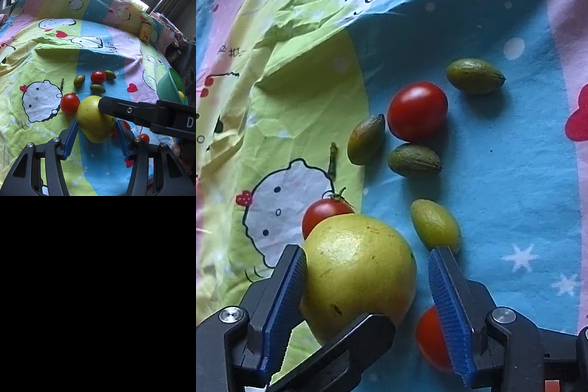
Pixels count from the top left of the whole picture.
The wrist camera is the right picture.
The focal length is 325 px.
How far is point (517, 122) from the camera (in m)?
0.14
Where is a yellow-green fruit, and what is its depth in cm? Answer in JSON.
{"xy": [435, 227], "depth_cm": 13.7}
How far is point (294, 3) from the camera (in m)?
0.28
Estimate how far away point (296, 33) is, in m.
0.27
